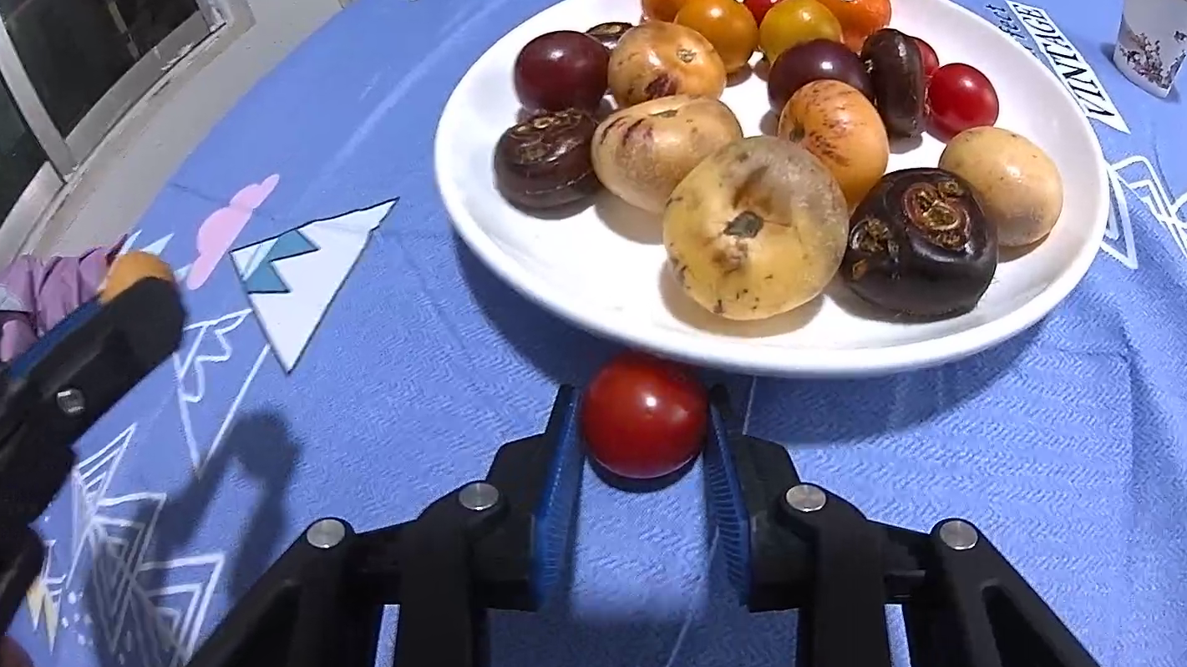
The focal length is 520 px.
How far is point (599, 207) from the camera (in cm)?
17.6
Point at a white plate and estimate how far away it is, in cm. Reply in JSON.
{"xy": [591, 268], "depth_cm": 15.6}
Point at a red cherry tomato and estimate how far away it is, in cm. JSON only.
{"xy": [963, 98], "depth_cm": 16.6}
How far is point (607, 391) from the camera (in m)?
0.115
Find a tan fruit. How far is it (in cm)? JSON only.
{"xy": [758, 219], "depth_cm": 11.6}
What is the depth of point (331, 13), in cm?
112.1
